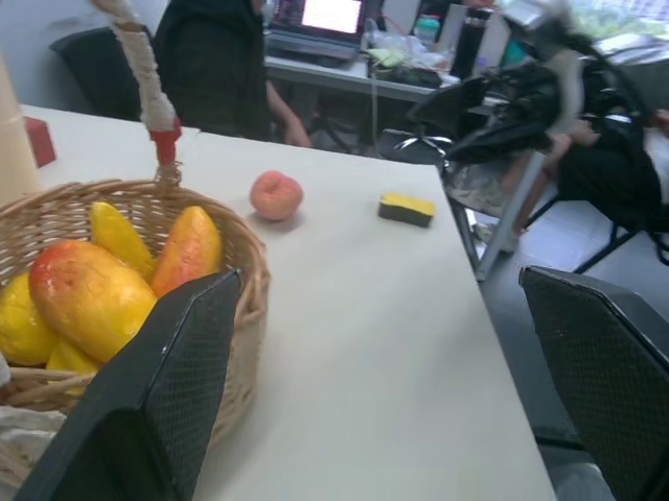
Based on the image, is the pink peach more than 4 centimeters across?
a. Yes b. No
a
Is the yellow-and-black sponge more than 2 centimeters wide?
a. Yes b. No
a
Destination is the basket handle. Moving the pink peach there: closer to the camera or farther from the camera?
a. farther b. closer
b
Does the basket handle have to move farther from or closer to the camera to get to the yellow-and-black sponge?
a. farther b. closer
a
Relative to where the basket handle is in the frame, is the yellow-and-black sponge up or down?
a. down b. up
a
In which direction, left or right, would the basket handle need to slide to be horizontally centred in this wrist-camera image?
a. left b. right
b
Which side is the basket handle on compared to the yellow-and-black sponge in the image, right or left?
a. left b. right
a
